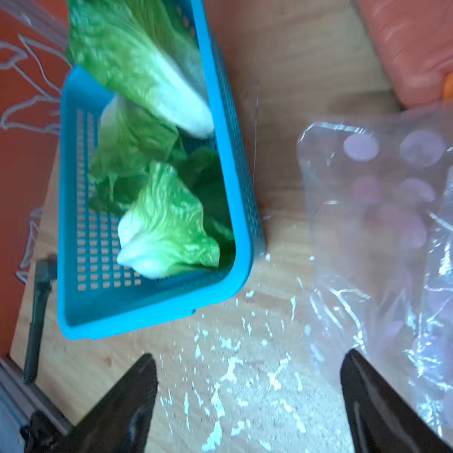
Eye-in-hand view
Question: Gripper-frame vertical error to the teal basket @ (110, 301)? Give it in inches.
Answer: 5.3 inches down

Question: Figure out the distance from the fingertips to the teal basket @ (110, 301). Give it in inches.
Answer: approximately 11.2 inches

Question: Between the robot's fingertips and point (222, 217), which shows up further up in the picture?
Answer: point (222, 217)

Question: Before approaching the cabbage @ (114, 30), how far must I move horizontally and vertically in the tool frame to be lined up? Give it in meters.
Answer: 0.139 meters left, 0.133 meters up

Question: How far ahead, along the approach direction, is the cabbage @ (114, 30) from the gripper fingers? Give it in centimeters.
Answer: approximately 24.1 centimeters

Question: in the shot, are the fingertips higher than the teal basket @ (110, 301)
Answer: no

